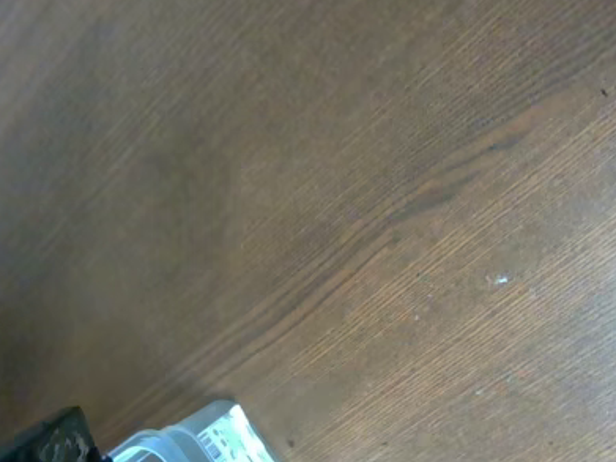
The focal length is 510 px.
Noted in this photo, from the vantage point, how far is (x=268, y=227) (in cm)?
35.8

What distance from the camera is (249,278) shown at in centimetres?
36.3

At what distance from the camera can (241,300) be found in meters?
0.366

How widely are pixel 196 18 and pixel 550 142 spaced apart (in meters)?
0.255

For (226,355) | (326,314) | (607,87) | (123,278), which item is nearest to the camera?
(607,87)

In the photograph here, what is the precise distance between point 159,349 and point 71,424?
1.038 feet

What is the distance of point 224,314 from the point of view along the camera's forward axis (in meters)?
0.370

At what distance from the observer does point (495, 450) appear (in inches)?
12.30

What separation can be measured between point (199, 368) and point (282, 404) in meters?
0.069

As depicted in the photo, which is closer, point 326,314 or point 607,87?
point 607,87

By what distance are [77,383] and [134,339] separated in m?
0.067

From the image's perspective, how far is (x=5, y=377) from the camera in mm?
439

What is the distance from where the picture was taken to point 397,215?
329mm

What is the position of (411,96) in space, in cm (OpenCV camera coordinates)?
(6.6, -8.5, 32.4)

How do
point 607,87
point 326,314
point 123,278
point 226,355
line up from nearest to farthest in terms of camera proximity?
point 607,87 → point 326,314 → point 226,355 → point 123,278

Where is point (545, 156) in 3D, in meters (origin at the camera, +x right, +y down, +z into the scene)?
(0.142, -0.044, 0.299)

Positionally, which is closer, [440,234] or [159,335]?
[440,234]

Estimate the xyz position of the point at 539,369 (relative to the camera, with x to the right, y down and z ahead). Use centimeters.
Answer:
(14.3, 8.5, 30.3)

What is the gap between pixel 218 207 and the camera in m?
0.370

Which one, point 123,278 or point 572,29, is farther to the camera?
point 123,278

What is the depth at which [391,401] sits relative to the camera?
33.3cm

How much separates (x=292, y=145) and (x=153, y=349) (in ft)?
0.610

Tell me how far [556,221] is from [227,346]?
9.31 inches
